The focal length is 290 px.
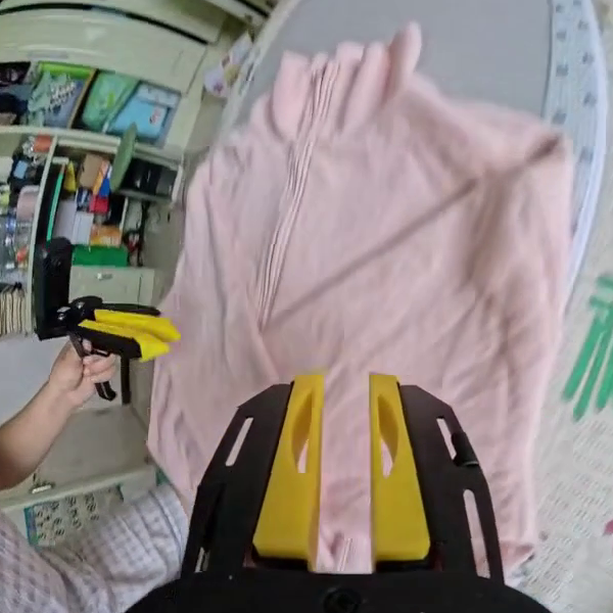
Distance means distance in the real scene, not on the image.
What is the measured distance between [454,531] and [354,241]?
0.229m

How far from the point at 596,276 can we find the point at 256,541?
0.779 feet

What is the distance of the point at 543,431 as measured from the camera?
0.481ft

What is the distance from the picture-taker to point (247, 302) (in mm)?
338

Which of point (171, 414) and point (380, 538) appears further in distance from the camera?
point (171, 414)

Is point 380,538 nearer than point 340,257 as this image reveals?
Yes

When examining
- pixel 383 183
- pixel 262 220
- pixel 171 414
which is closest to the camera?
pixel 383 183

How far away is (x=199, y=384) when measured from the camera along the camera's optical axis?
1.352ft

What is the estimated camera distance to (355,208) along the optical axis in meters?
0.254

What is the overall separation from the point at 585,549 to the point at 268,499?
0.253m

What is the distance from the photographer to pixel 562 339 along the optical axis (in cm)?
14.9

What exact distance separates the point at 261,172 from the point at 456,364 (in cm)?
31.1

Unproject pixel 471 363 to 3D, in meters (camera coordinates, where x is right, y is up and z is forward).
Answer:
(0.111, -0.034, 0.172)

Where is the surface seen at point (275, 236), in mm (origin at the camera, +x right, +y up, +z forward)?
(-34, 75, 314)

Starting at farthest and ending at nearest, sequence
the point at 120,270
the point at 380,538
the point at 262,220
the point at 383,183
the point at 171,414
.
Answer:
the point at 120,270 > the point at 171,414 > the point at 262,220 > the point at 383,183 > the point at 380,538

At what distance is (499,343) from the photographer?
0.163 m

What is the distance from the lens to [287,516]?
57 mm

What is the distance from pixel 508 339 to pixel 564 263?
0.070 meters

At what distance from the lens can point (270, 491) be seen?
0.064 metres

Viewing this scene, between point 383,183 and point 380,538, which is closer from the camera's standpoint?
point 380,538

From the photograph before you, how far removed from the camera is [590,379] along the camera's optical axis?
0.130m

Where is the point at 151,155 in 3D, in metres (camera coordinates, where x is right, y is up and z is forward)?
(-0.932, 0.944, 1.568)

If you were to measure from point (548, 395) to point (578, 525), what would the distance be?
4.30 inches
